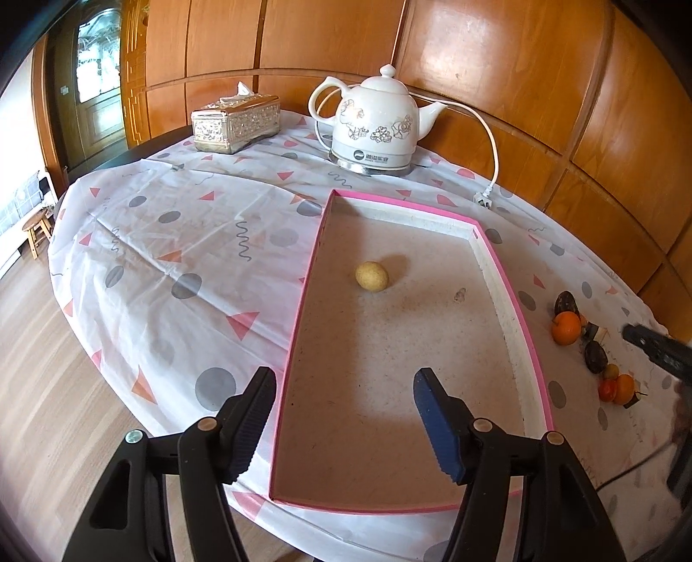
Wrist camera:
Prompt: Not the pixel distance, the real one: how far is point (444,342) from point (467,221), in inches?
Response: Roughly 6.9 inches in a straight line.

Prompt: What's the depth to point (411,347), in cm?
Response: It's about 19.6 centimetres away.

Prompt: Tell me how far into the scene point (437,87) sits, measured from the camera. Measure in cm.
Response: It's roughly 36.6 centimetres from the lens.

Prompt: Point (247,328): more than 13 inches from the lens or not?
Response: no

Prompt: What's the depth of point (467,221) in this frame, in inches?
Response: 11.6 inches or so.

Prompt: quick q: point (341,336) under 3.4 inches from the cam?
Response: no

